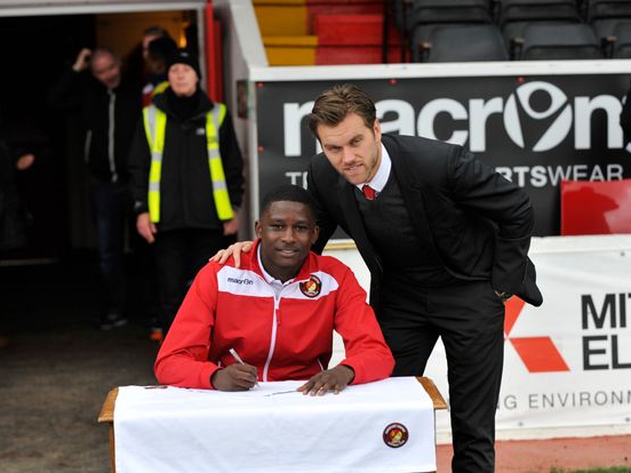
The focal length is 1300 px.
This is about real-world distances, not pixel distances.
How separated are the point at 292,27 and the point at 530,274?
5.65 metres

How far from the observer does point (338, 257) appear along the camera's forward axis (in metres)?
6.21

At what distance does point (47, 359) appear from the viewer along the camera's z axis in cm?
845

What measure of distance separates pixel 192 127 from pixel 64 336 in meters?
2.47

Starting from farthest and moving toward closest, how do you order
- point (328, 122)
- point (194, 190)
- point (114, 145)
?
point (114, 145), point (194, 190), point (328, 122)

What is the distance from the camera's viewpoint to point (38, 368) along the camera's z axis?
26.9 feet

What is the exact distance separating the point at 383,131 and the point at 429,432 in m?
3.72

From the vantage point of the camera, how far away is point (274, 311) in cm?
428

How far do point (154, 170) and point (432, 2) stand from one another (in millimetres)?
3303

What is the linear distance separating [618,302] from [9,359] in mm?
4135

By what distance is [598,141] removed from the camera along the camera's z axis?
303 inches

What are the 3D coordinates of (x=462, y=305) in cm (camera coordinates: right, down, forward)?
(51, 24, 449)

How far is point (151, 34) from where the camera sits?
903 cm

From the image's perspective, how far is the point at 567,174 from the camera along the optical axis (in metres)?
7.68

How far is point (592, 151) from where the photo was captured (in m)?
7.70

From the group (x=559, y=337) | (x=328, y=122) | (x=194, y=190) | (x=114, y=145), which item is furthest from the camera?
(x=114, y=145)

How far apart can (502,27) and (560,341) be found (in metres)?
4.28

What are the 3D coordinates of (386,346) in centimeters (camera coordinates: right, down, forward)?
(24, 37, 433)

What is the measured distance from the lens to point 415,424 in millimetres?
3720

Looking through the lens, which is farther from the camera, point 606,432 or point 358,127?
point 606,432

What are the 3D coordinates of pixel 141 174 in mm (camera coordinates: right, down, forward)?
(-1005, -359, 7488)

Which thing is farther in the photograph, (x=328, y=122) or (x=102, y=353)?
(x=102, y=353)

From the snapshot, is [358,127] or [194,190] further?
[194,190]
